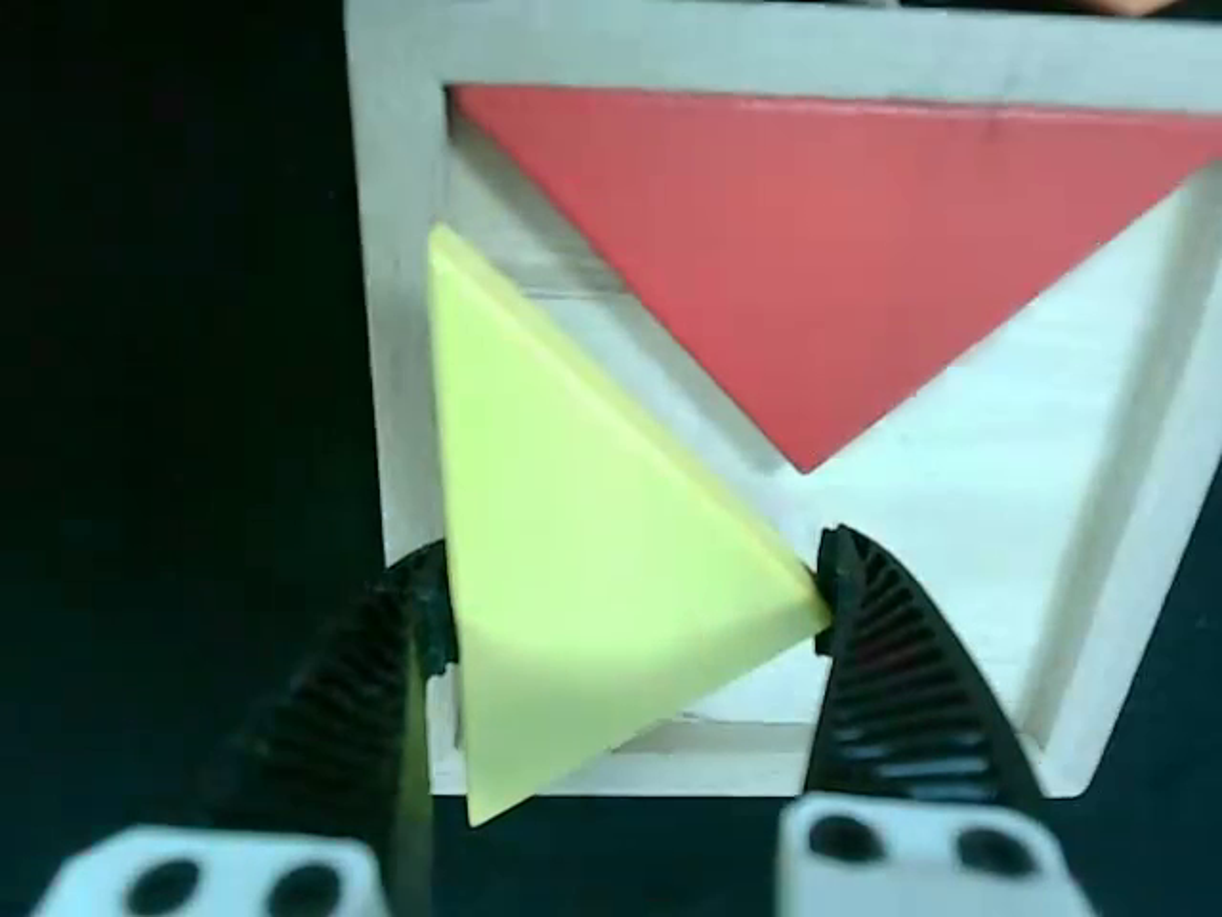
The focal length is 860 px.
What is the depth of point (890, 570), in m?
0.114
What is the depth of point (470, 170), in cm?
12.5
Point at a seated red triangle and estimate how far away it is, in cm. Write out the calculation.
Position in the image: (823, 232)
Opposite edges: (823, 460), (838, 101)
Size in pixels = √((838 - 823)² + (460 - 101)²) = 359 px
True size ≈ 5.5 cm
Distance = focal length × true size / size in pixels = 860 × 5.5 / 359 = 13.2 cm
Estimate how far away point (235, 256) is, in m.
0.130
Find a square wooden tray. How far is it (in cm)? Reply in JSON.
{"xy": [394, 289], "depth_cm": 13.0}
